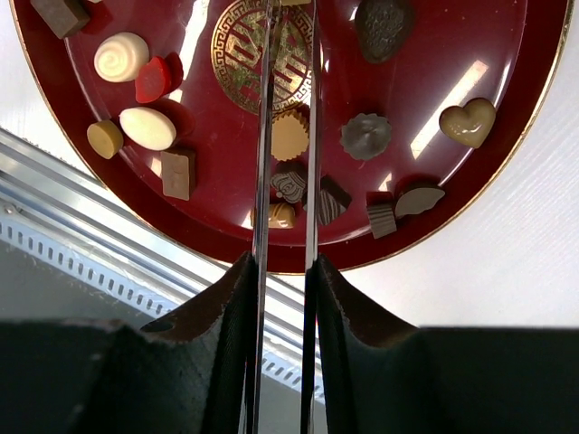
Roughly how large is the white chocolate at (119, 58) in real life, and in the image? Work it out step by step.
Real size ≈ 3.6 cm
Endpoints: (104, 78), (137, 36)
Size in the image = sqrt((137 - 104)^2 + (78 - 36)^2) = 53 px
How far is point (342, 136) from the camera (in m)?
0.211
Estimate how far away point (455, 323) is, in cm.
29.7
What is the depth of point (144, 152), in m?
0.265
